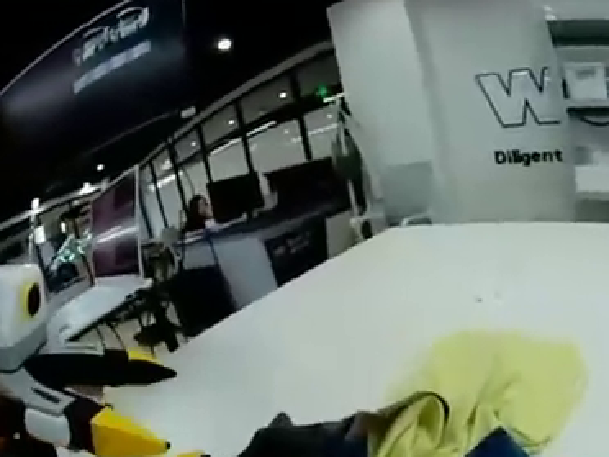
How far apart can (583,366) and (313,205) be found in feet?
8.960

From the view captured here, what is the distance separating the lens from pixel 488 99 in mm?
2276

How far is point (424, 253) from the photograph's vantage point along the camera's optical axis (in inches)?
32.43

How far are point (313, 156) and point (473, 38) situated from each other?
88.13 inches

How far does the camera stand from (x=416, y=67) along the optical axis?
2.339 m

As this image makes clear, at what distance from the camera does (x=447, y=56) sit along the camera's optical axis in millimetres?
2384

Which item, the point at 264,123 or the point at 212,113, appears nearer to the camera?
the point at 264,123

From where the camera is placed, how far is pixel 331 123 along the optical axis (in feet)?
12.374

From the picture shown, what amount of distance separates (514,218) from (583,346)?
241.1 centimetres

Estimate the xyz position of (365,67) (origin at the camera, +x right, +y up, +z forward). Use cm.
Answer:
(43.3, 133.5, 259.3)

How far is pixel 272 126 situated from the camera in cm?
430.1

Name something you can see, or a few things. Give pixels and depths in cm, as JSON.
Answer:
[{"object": "yellow garment", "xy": [496, 395], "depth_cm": 23.8}]

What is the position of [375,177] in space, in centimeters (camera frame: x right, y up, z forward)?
(53.7, 40.4, 263.5)

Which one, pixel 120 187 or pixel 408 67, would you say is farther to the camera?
pixel 408 67

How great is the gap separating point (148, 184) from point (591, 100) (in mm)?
6883

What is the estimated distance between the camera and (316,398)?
355mm

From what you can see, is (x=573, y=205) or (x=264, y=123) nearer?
(x=573, y=205)

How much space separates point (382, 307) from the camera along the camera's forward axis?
0.558 meters
